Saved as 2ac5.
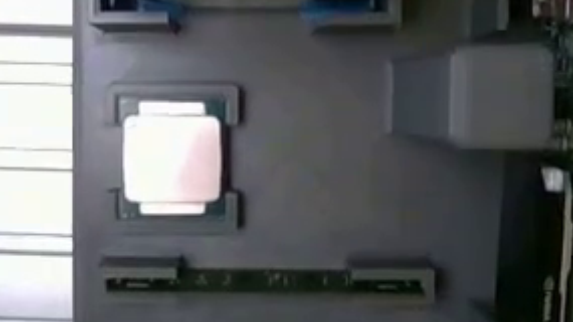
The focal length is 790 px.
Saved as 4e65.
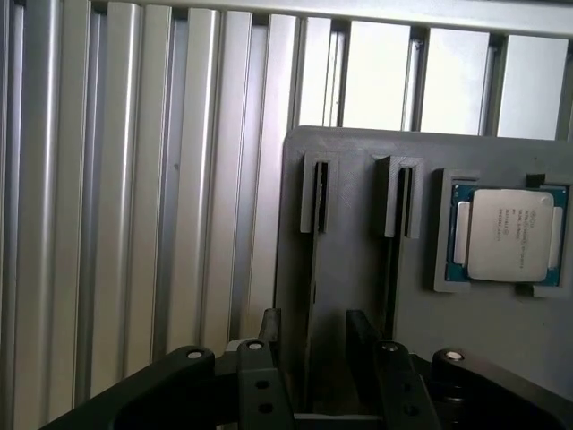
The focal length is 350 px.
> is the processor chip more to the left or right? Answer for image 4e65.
right
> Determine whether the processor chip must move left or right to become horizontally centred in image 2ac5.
right
